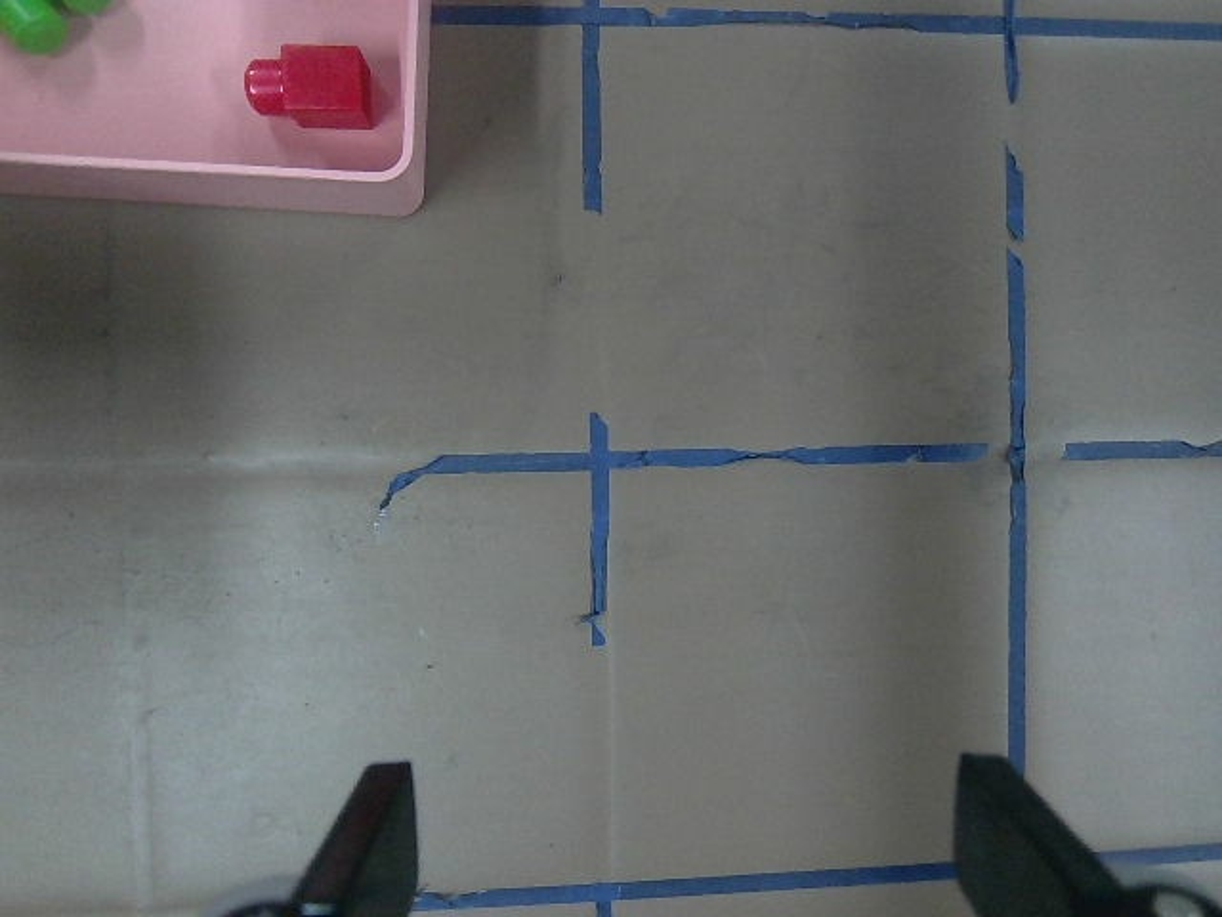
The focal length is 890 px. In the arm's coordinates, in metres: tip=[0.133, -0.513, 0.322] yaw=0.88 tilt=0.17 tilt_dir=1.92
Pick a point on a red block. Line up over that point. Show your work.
Red block: at (319, 86)
Spot straight below the gripper: (590, 584)
Gap right in the picture ≈ -0.129 m
Gap up in the picture ≈ 0.254 m
Picture right, in the arm's axes = (cos(yaw), sin(yaw)) = (cos(0.88), sin(0.88)) = (0.637, 0.771)
Picture up, in the arm's axes = (-sin(yaw), cos(yaw)) = (-0.771, 0.637)
Move = gap right × picture right + gap up × picture up = -0.129 × (0.637, 0.771) + 0.254 × (-0.771, 0.637) = (-0.278, 0.062) m
Target = tip + move = (0.133, -0.513) + (-0.278, 0.062) = (-0.145, -0.451) m
Length of the move = √((-0.278)² + 0.062²) = 0.285 m
Lined up already (within 0.02 m)? 0.285 ≥ 0.02, so no
